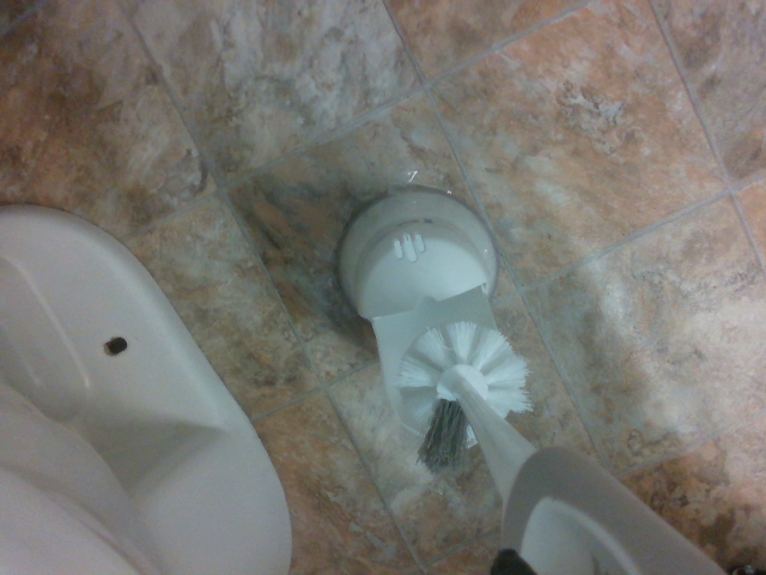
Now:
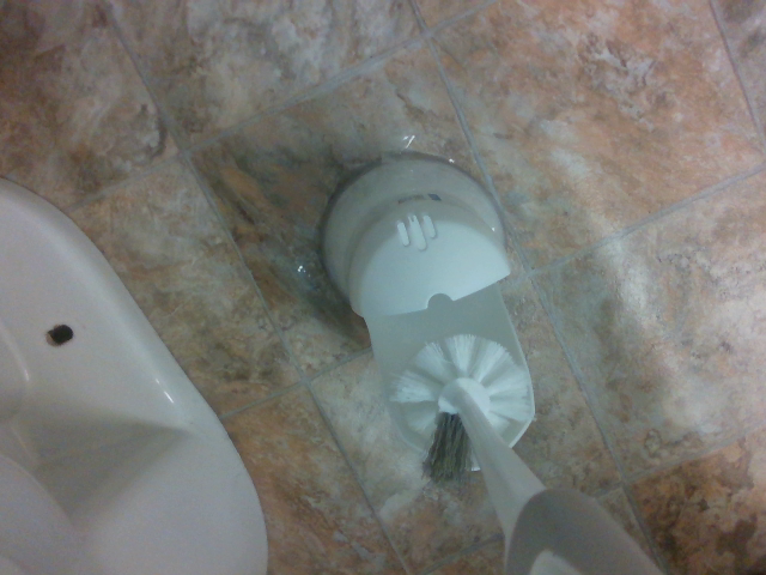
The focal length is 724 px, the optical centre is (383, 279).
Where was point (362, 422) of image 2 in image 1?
[374, 423]
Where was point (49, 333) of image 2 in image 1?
[107, 344]
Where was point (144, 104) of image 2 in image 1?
[188, 149]
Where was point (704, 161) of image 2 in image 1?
[670, 189]
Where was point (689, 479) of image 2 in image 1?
[670, 476]
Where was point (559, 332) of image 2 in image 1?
[548, 341]
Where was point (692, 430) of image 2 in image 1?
[670, 430]
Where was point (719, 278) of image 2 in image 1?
[689, 293]
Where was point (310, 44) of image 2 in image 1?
[327, 96]
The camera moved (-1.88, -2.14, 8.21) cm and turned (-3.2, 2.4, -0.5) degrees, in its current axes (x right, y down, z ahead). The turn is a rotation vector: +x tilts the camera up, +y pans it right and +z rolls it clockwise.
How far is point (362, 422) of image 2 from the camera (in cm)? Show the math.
In image 1: (374, 423)
Lens distortion: small
With the camera's turn undone = (374, 423) rotated by (3.2, -2.4, 0.5) degrees = (343, 381)
Shift in y = 381 - 422 = -41 px
Pixels from centre = 381 - 279 = 102 px
Depth = (focal length × move down - pixels from centre × move ahead) / shift = (724 × (-2.14) - 102 × 8.21) / (-41) = (-1549.36 - 837.42) / (-41) = -2386.78 / (-41) = 58.2 cm
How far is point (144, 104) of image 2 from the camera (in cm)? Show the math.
In image 1: (188, 149)
Lens distortion: small
With the camera's turn undone = (188, 149) rotated by (3.2, -2.4, 0.5) degrees = (154, 103)
Shift in x = 154 - 144 = 10 px
Pixels from centre = 154 - 383 = -229 px
Depth = (focal length × move right - pixels from centre × move ahead) / shift = (724 × (-1.88) - (-229) × 8.21) / 10 = (-1361.12 - (-1880.09)) / 10 = 518.97 / 10 = 51.9 cm
